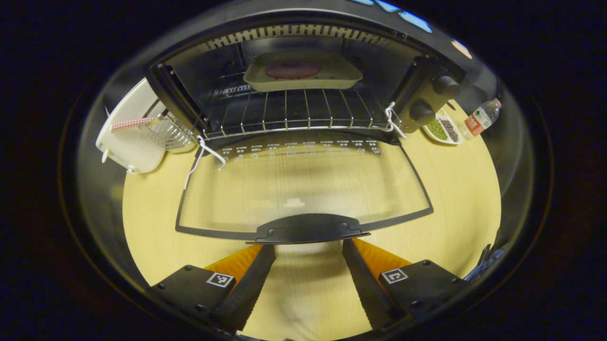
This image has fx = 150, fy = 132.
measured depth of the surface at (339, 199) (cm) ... 17.7
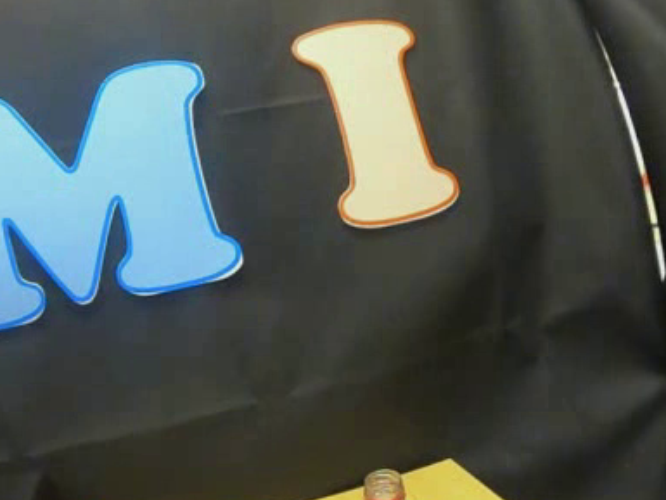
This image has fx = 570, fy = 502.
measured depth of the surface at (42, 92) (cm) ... 56.0
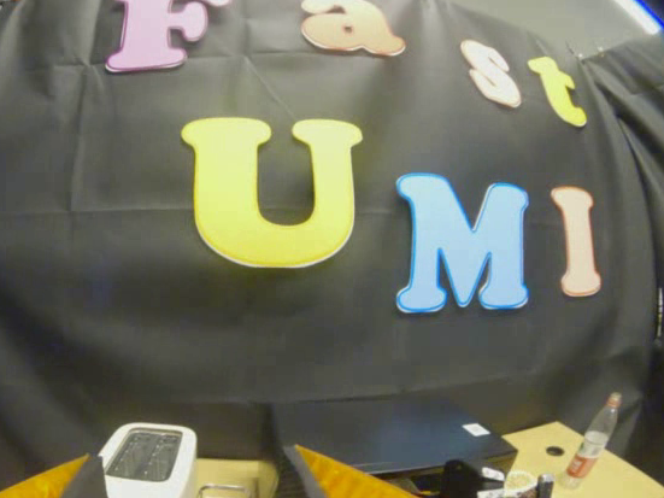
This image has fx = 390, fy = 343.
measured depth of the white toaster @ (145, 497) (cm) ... 30.4
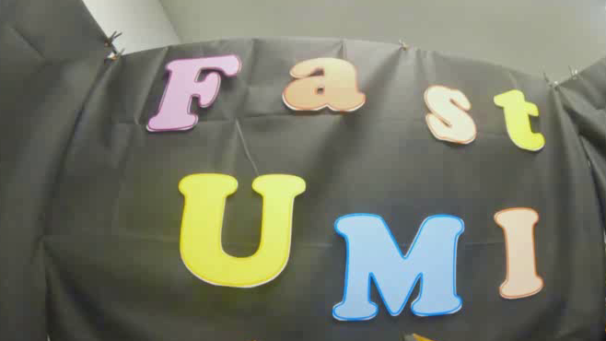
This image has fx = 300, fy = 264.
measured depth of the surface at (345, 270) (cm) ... 69.7
